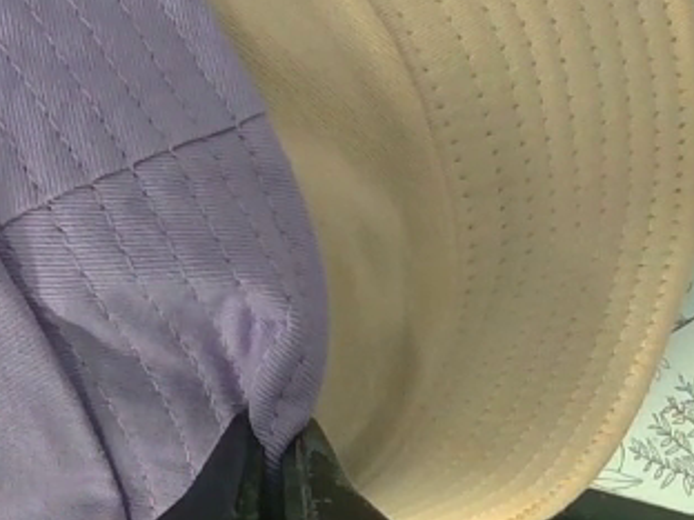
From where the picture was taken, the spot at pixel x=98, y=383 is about 14.4 cm away.
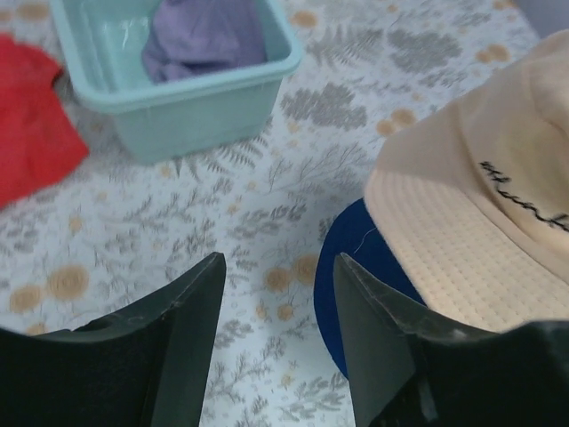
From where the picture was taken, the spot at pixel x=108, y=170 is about 41.6 cm away.
